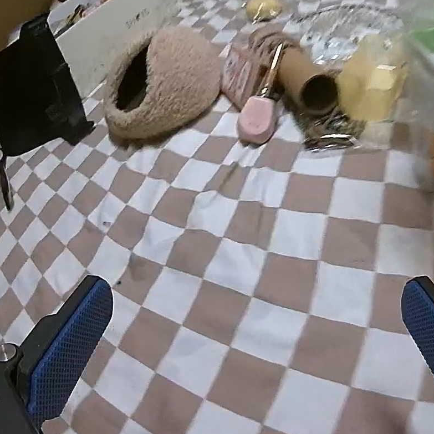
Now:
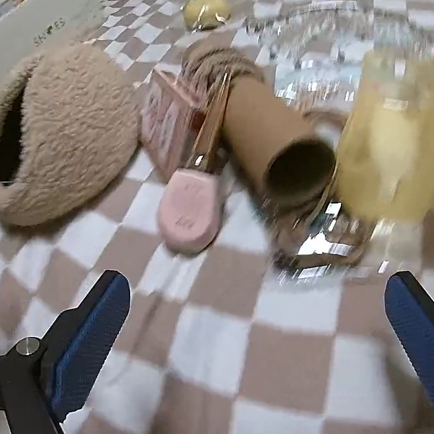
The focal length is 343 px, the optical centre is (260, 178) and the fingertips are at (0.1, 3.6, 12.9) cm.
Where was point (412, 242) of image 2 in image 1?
[385, 135]
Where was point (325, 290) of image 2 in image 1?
[333, 156]
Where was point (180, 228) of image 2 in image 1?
[251, 127]
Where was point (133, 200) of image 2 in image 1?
[218, 122]
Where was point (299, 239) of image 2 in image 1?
[319, 132]
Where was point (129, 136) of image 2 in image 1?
[216, 85]
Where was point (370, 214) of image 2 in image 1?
[359, 119]
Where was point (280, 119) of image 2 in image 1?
[311, 67]
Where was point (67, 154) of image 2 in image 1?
[178, 90]
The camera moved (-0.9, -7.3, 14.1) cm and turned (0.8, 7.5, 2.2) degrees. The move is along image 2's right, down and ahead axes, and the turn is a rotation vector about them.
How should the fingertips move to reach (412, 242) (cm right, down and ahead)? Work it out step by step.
Same point in image 1: (385, 135)
Lens distortion: too large to triangulate
Depth ≈ 17.0 cm
Right of the camera ≈ 8.2 cm
Down from the camera ≈ 3.5 cm
Offset = (right, down, depth) − fingertips = (8.2, 3.5, 17.0) − (0.1, 3.6, 12.9) = (8.1, -0.1, 4.1) cm
Between the fingers? no
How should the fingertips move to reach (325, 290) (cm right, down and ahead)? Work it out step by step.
Same point in image 1: (333, 156)
Lens distortion: small
Without the rotation = (333, 156) rotated by (-0.8, -7.5, -2.2) degrees = (286, 159)
Shift in y = 159 − 290 = -131 px
Pixels from centre = 159 − 178 = -19 px
Depth = (focal length × move down − pixels from centre × move ahead) / shift = (343 × (-7.3) − (-19) × 14.1) / (-131) = (-2503.9 − (-267.9)) / (-131) = -2236 / (-131) = 17.1 cm
Right of the camera ≈ 3.4 cm
Down from the camera ≈ 5.8 cm
Offset = (right, down, depth) − fingertips = (3.4, 5.8, 17.1) − (0.1, 3.6, 12.9) = (3.3, 2.2, 4.2) cm
Between the fingers? no
